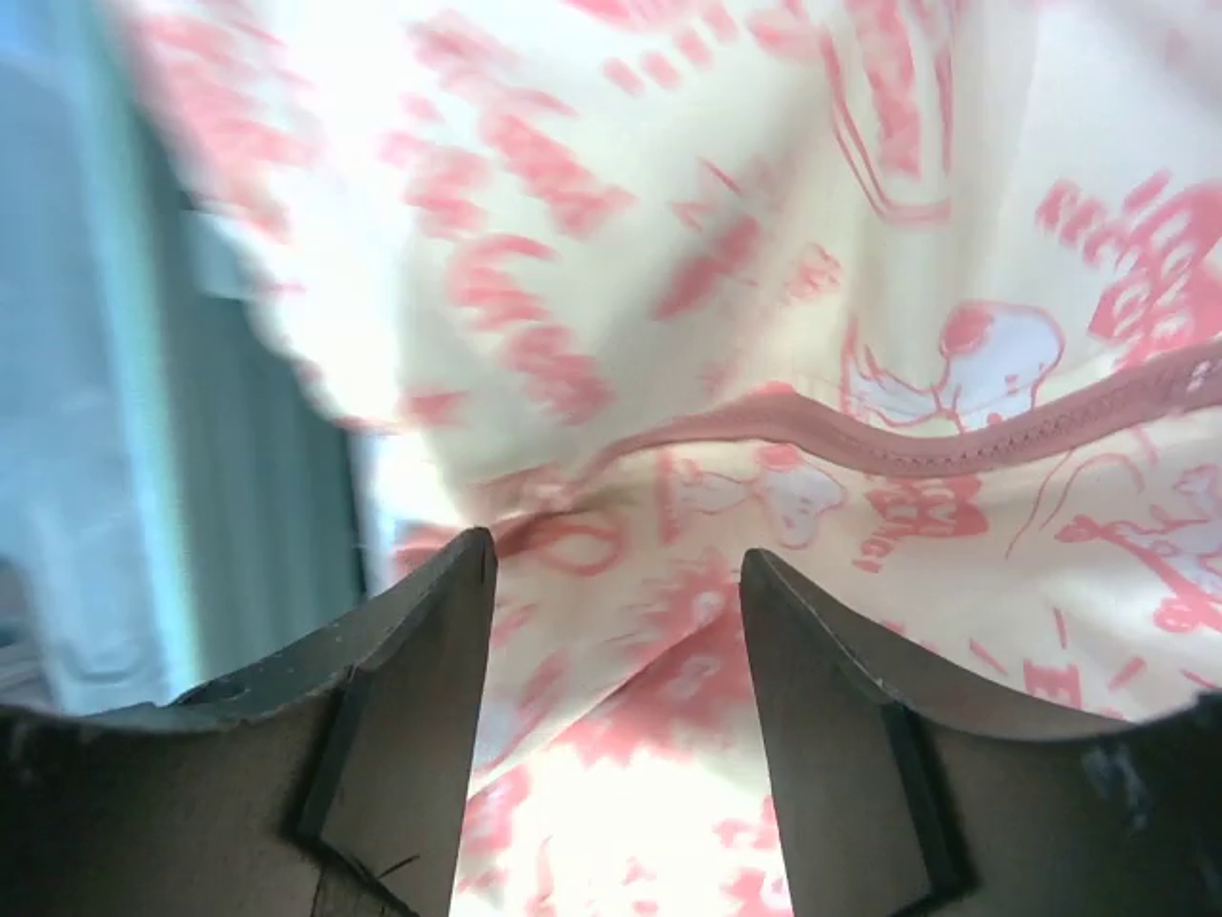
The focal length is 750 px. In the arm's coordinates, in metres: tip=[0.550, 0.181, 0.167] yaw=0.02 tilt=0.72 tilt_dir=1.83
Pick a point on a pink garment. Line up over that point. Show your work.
Pink garment: at (766, 228)
Going straight down, the gripper lands at: (627, 539)
Gap right in the picture ≈ 0.028 m
Gap up in the picture ≈ 0.065 m
Picture right, in the arm's axes = (cos(yaw), sin(yaw)) = (cos(0.02), sin(0.02)) = (1.000, 0.020)
Picture up, in the arm's axes = (-sin(yaw), cos(yaw)) = (-0.020, 1.000)
Move = gap right × picture right + gap up × picture up = 0.028 × (1.000, 0.020) + 0.065 × (-0.020, 1.000) = (0.027, 0.066) m
New position = tip + move = (0.550, 0.181) + (0.027, 0.066) = (0.577, 0.247) m
Distance to move = √(0.027² + 0.066²) = 0.071 m
Lined up already (within 0.02 m)? 0.071 ≥ 0.02, so no
